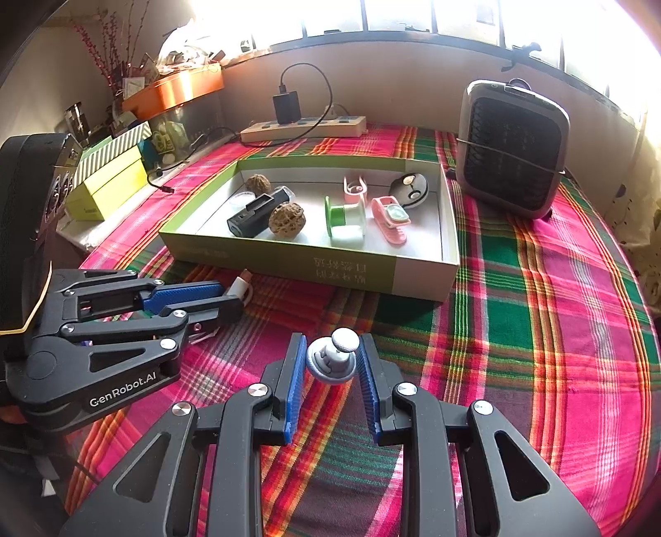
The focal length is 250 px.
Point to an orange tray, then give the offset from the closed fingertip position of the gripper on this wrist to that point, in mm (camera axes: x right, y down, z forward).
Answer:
(173, 89), offset (-328, -433, 221)

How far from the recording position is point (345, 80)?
42.0 centimetres

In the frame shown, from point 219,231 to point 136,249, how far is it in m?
0.129

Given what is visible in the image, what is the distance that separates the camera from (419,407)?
6.7 cm

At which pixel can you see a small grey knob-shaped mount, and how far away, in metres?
(332, 359), 0.108 metres

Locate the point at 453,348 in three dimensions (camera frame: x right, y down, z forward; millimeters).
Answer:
(74, 42, 134)

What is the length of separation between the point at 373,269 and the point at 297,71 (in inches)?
21.40

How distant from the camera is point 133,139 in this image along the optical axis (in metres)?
0.348

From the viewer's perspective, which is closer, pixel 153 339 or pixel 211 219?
pixel 153 339

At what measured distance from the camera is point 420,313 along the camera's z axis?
0.502 feet

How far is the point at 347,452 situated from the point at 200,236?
0.570 ft

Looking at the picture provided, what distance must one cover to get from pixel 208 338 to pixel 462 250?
205mm

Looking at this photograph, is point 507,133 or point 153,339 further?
point 507,133

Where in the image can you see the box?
(417, 273)

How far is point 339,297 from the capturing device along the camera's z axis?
16.9cm

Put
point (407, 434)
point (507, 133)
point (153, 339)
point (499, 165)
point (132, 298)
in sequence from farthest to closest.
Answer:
point (499, 165) → point (507, 133) → point (132, 298) → point (153, 339) → point (407, 434)

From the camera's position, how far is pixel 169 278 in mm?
202

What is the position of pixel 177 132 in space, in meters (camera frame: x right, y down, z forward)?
(-0.349, -0.334, 0.439)

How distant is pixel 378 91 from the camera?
0.416 m

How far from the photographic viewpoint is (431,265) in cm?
13.5
